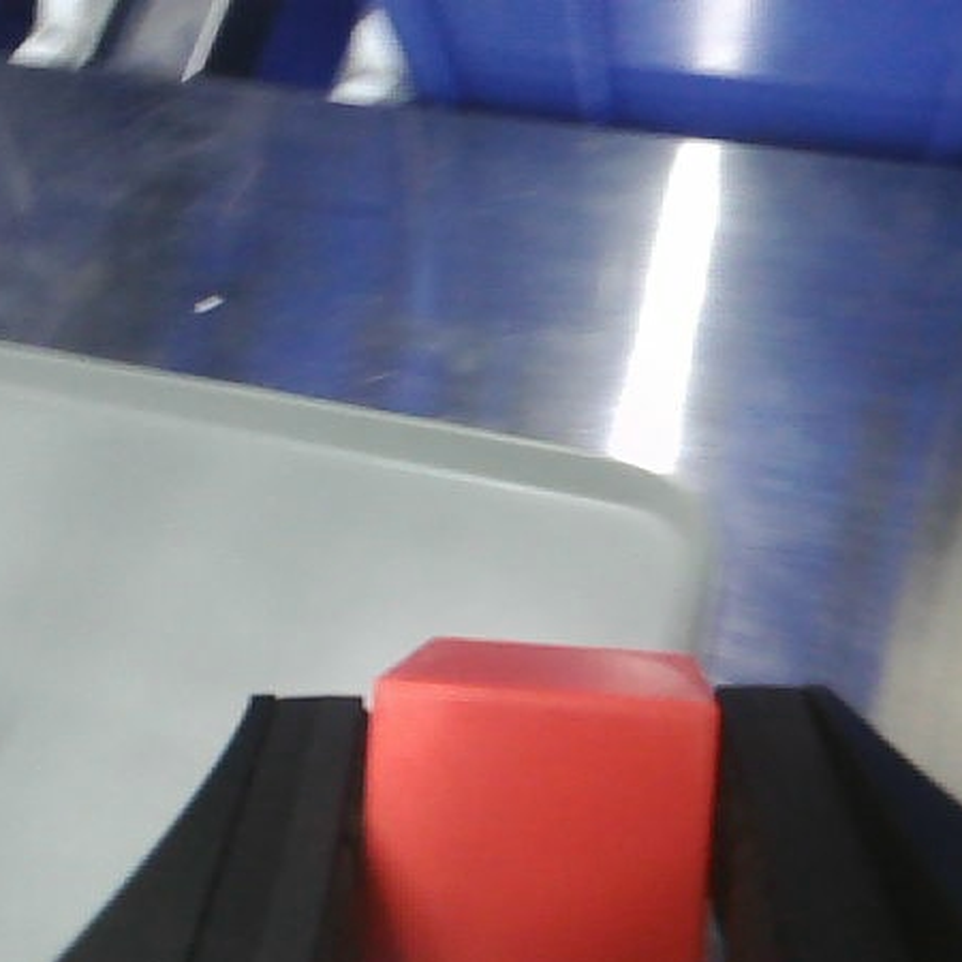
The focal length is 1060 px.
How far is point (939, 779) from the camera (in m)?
0.302
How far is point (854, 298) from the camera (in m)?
0.378
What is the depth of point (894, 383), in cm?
36.1
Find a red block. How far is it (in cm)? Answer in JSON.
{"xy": [544, 774], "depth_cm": 9.8}
